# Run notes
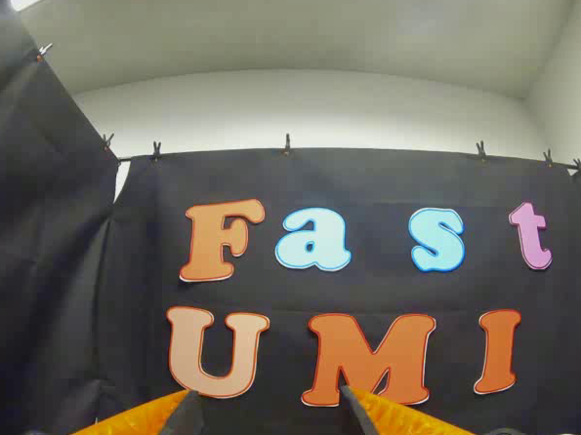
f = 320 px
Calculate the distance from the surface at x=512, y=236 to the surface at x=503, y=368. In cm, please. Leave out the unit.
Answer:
47.9
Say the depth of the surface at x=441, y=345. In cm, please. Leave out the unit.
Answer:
71.6
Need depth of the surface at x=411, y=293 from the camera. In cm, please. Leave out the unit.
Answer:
82.9
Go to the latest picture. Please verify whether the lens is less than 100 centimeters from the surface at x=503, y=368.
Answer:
Yes.
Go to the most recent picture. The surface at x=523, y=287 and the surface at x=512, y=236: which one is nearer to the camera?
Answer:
surface at x=523, y=287
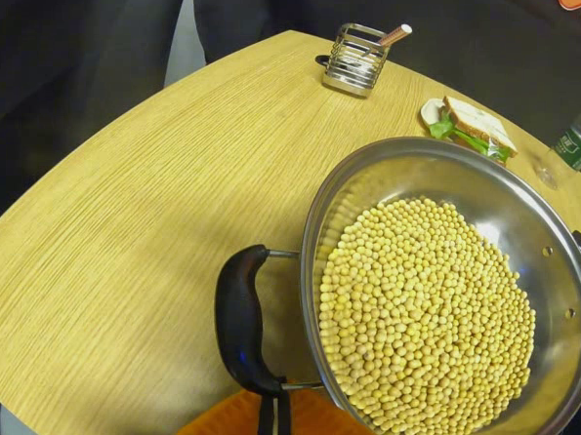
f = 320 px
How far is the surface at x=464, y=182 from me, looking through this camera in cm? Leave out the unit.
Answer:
25.5
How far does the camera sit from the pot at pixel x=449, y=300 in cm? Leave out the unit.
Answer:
22.2
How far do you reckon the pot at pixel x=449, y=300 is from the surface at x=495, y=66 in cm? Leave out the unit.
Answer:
62.2
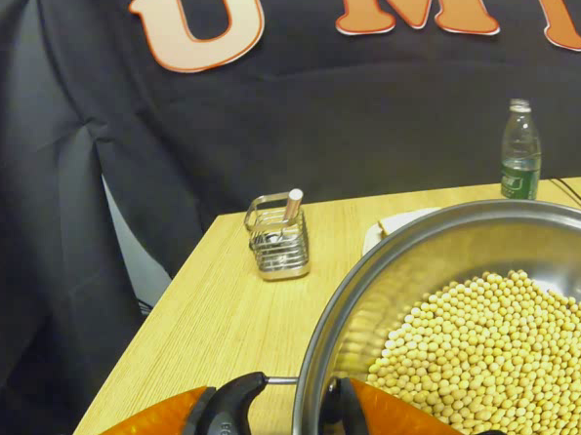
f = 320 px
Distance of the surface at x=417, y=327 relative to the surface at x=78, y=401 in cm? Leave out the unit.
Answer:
63.4
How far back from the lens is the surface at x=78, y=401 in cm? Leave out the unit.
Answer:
40.3
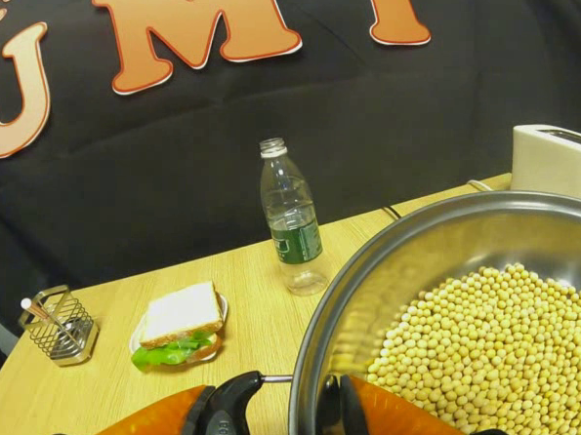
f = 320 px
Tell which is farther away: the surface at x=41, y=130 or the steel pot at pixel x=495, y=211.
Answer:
surface at x=41, y=130
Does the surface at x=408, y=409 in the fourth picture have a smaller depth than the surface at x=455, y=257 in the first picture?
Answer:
Yes.
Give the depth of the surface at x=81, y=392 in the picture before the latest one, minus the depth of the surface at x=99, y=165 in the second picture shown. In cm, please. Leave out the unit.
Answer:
17.1
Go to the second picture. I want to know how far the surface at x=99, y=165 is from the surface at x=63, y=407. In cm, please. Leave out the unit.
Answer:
23.4
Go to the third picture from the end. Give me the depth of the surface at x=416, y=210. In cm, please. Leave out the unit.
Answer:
26.1
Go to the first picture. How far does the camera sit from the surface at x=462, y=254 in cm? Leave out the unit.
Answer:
86.3
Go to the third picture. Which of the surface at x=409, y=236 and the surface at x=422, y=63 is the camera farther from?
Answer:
surface at x=422, y=63
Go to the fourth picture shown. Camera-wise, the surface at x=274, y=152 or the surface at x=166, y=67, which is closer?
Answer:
surface at x=274, y=152
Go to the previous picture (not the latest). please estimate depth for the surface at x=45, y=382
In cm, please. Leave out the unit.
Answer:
35.5
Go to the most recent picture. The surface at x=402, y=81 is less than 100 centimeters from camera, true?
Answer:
Yes.
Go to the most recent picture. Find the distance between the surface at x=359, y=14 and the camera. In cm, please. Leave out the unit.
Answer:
47.9
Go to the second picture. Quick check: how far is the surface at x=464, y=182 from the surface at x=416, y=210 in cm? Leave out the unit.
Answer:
5.7
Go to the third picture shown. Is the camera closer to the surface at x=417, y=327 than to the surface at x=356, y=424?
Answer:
No.
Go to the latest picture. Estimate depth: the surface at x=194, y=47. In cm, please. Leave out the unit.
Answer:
48.0
